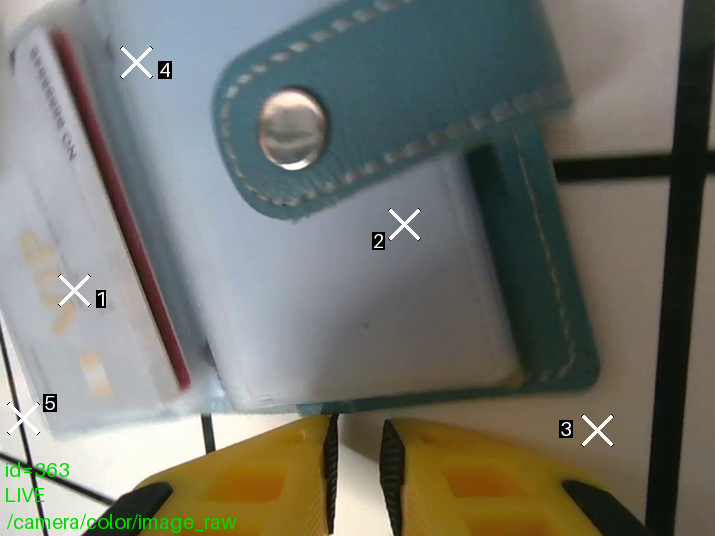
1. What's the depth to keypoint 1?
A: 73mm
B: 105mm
B
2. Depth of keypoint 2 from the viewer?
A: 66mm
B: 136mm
A
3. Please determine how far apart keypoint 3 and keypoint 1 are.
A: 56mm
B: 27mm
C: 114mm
C
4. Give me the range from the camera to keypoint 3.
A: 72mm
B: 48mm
A
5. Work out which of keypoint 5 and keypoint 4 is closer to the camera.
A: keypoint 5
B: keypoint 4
B
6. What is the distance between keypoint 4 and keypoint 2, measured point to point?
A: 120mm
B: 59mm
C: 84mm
B
